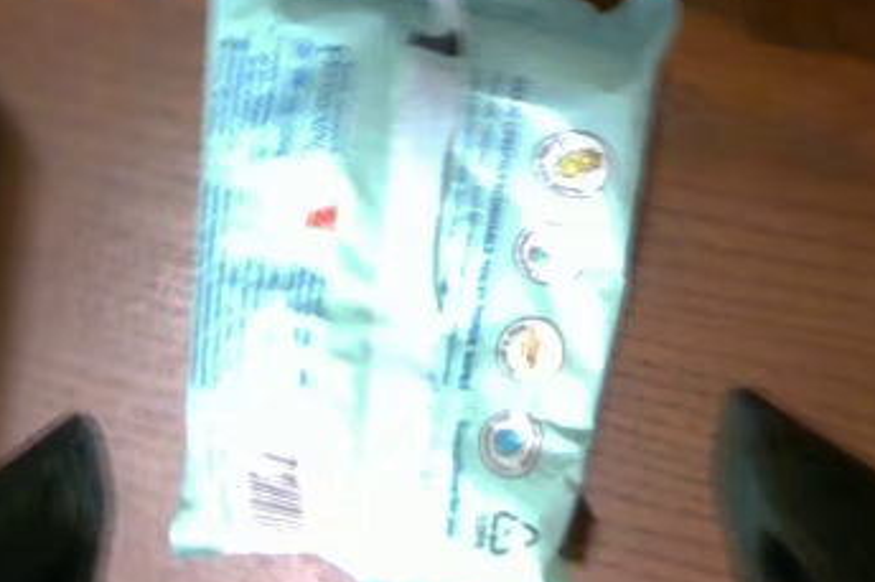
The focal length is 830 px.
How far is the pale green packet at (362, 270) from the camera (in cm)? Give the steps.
Real size ≈ 7.7 cm
Edge pixels: (198, 245), (618, 311)
Apparent size = √((618 - 198)² + (311 - 245)²) = 425 px
Distance = focal length × real size / apparent size = 830 × 7.7 / 425 = 15.0 cm
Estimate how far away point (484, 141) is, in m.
0.138
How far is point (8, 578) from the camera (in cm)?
7.4
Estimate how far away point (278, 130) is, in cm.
14.6
